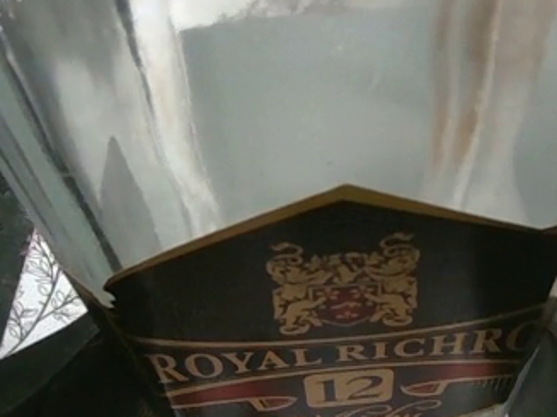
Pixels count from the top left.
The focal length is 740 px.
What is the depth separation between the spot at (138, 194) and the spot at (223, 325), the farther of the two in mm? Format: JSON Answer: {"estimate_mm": 22}
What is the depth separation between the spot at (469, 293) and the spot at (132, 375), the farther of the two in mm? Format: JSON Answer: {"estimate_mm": 27}
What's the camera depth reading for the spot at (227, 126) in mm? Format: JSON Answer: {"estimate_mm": 61}
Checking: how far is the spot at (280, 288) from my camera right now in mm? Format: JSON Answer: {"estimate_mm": 81}
